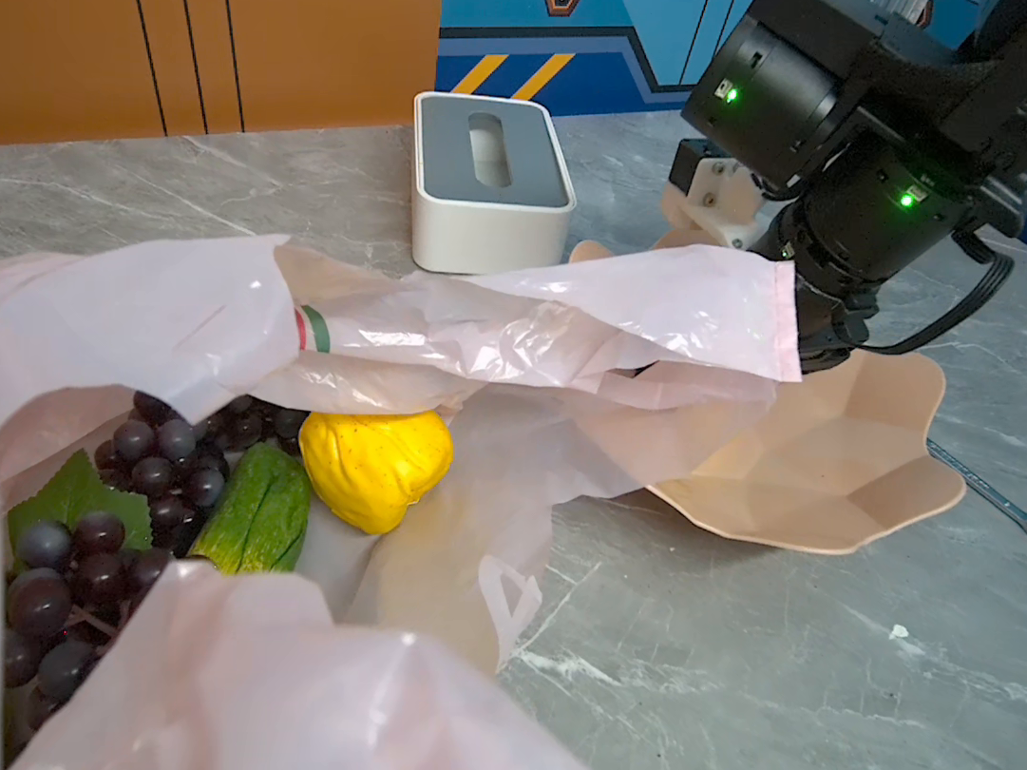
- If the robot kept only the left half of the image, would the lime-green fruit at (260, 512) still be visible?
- Yes
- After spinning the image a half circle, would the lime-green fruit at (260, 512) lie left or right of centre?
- Right
